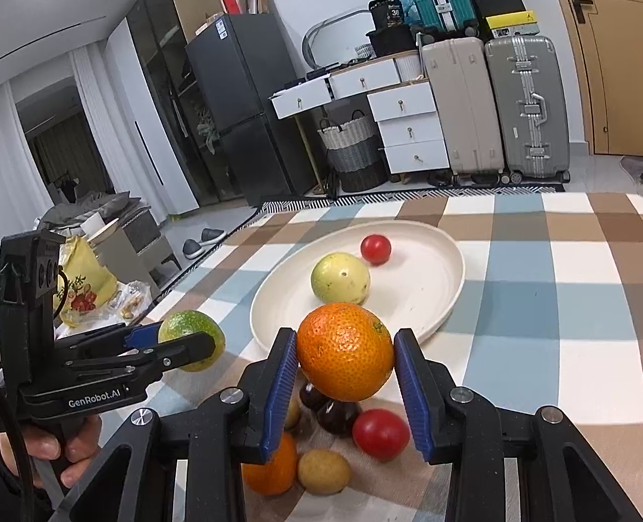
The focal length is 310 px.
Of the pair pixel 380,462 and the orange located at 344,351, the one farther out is pixel 380,462.
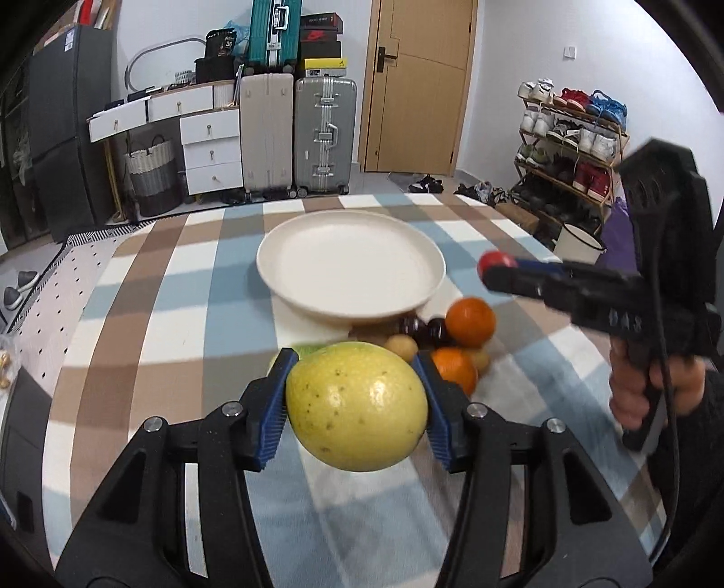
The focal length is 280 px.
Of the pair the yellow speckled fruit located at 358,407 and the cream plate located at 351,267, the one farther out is the cream plate.
